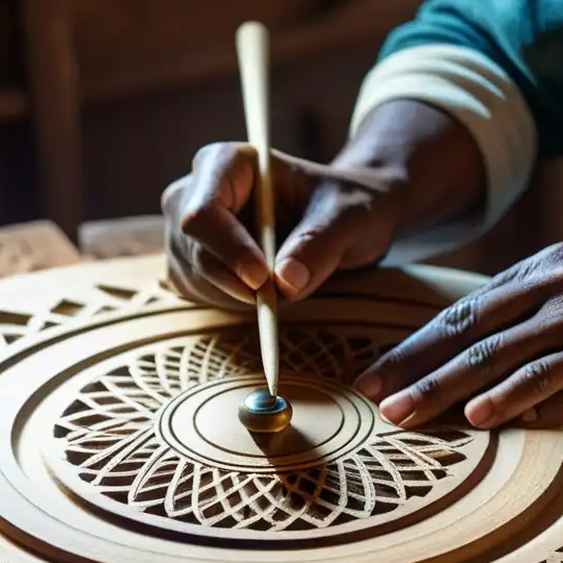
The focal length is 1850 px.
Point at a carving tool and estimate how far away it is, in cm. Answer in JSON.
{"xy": [259, 138], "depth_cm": 76.9}
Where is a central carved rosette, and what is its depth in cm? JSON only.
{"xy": [243, 472], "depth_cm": 64.8}
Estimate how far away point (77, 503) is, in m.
0.624
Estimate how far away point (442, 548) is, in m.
0.604
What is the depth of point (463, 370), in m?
0.683
